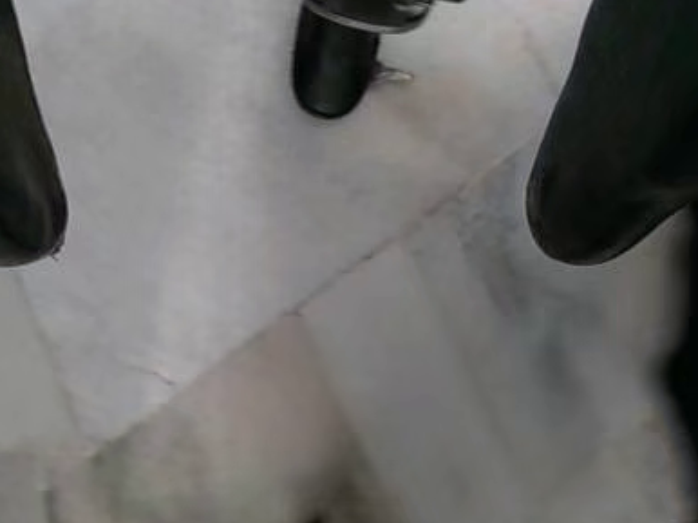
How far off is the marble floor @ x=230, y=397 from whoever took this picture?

About 63 centimeters.

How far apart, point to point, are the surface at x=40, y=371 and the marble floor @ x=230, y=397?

About 17 centimeters.

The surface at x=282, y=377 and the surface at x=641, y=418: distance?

About 33 centimeters.

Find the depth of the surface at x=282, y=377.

About 64 centimeters.

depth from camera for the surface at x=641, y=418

About 67 centimeters.

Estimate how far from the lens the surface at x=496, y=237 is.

About 65 centimeters.

